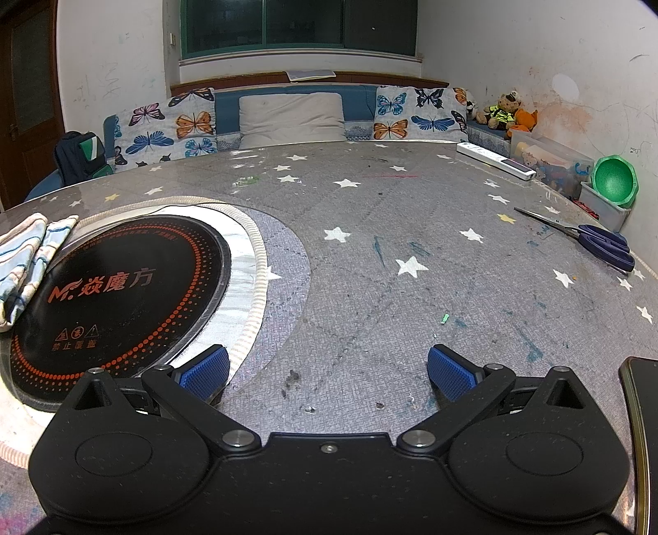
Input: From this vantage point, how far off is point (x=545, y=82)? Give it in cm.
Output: 115.1
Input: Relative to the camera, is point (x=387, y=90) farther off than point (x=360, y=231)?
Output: Yep
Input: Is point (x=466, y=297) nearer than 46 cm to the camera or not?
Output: Yep
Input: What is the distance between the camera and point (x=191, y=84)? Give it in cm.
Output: 155.9
